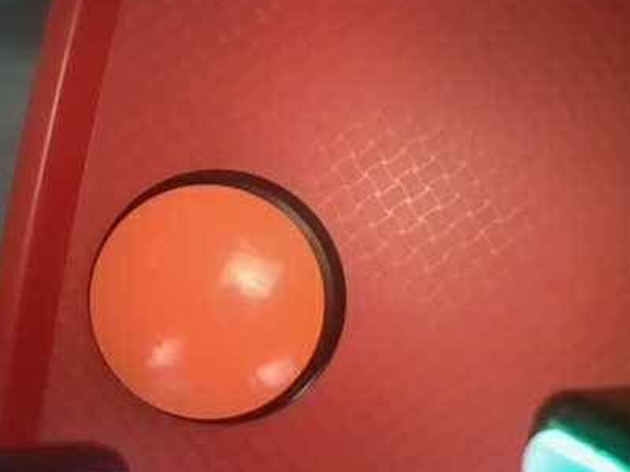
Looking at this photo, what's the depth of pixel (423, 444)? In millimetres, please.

182

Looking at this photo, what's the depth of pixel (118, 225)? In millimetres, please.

156

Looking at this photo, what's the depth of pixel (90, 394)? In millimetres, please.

182

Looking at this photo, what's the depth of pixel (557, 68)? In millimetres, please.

192

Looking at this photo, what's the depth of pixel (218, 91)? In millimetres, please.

189

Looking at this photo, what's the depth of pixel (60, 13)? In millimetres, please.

177

